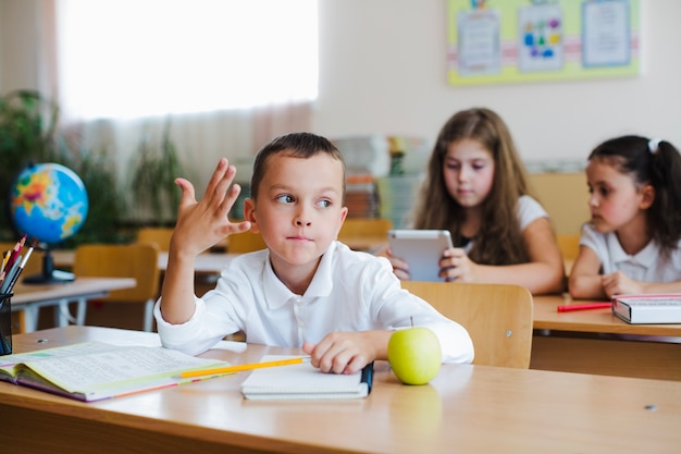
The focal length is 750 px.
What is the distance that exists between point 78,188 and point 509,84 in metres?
2.72

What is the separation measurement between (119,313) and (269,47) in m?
2.55

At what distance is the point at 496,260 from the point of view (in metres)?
2.39

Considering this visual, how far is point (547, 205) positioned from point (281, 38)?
2348 mm

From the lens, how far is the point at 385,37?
5008mm

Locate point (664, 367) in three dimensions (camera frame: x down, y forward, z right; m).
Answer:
(0.35, 1.87, 0.80)

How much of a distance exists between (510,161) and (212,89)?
12.1ft

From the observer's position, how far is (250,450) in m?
1.13

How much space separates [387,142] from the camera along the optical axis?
4.55 meters

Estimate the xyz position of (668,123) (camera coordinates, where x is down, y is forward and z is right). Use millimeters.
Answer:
(-581, 4242, 1844)

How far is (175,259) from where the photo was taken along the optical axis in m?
1.29

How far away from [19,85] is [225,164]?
6079mm

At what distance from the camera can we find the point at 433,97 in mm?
4855

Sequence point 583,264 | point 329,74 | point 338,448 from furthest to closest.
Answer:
point 329,74
point 583,264
point 338,448

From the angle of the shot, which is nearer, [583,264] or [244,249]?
[583,264]

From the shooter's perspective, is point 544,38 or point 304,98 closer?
point 544,38

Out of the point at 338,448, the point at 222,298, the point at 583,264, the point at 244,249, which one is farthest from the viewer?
the point at 244,249

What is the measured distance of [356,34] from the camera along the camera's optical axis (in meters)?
5.12

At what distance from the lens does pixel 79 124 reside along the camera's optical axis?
6.28 metres

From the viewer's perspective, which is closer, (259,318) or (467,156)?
(259,318)

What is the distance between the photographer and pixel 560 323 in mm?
1752

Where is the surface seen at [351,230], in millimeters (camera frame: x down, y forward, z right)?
(19, 4277, 65)

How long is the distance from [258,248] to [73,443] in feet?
8.26
